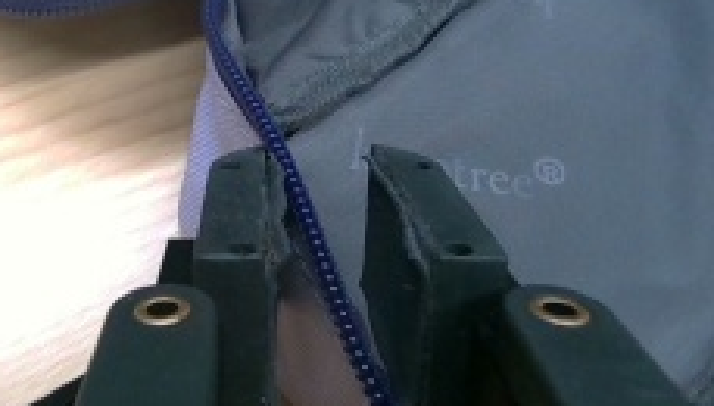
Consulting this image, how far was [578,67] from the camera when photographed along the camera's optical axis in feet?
0.550

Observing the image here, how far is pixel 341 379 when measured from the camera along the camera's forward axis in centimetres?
8.9

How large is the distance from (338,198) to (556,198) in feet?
0.147

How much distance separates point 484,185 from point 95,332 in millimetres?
79

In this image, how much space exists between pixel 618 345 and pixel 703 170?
0.095 meters

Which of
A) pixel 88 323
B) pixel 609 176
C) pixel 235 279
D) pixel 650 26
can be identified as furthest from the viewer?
pixel 650 26

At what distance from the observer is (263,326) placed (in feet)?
0.245

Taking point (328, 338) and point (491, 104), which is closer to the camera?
point (328, 338)

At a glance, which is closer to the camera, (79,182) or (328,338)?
(328,338)

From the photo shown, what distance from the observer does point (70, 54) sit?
14.7 centimetres

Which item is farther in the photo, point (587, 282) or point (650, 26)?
point (650, 26)

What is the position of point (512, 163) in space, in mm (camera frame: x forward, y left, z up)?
(142, -30, 8)

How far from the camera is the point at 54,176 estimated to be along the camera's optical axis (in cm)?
13.3

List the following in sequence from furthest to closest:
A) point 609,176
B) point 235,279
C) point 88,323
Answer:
point 609,176, point 88,323, point 235,279

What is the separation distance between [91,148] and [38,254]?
1.01 inches

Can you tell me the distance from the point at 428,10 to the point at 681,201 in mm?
67

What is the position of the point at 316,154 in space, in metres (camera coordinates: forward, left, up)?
(0.129, 0.008, 0.009)

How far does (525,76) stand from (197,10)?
0.079 meters

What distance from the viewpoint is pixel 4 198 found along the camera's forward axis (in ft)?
0.423

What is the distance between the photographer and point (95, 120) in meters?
0.141

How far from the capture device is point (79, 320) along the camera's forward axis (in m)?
0.122

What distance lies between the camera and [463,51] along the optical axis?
16.3 centimetres

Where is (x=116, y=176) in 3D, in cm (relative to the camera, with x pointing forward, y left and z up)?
(13.6, 5.0, 0.5)
